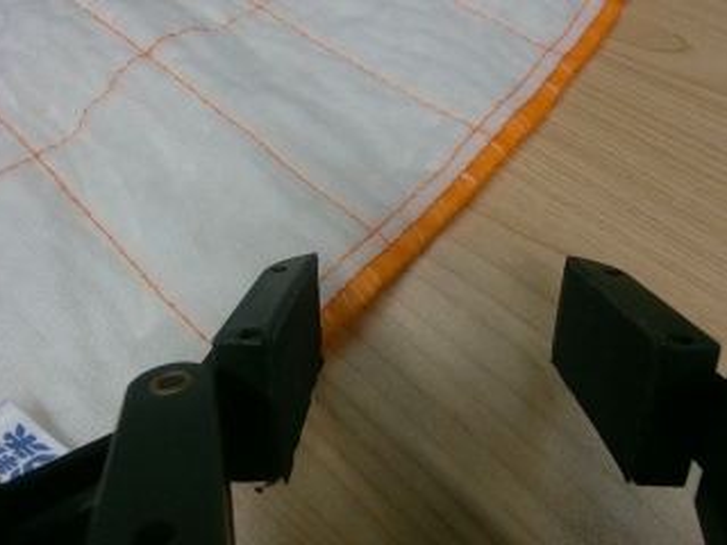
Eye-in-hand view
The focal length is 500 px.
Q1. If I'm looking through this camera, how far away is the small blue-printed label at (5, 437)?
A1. 3.9 inches

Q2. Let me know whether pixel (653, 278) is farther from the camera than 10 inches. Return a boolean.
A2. False

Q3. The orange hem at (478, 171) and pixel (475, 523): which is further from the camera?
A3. The orange hem at (478, 171)

